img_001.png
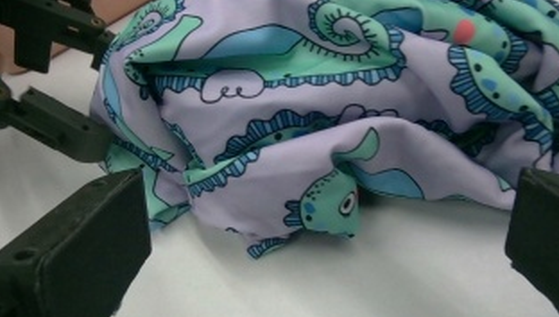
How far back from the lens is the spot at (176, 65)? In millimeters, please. 149 mm
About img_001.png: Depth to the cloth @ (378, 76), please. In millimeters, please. 135 mm
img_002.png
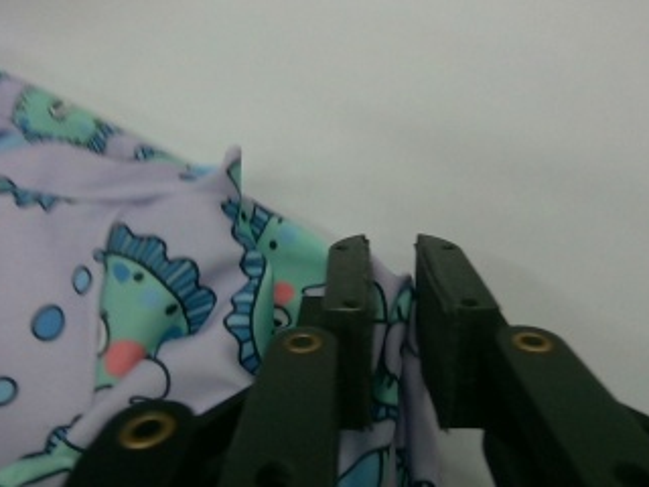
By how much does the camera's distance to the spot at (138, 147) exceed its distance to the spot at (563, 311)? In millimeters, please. 28 mm
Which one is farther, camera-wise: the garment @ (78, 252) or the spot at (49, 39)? the spot at (49, 39)
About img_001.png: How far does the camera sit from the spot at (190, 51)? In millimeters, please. 140 mm
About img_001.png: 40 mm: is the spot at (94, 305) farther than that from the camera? yes
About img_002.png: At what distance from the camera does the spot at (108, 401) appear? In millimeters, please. 77 mm
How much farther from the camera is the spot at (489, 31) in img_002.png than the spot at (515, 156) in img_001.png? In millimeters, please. 42 mm
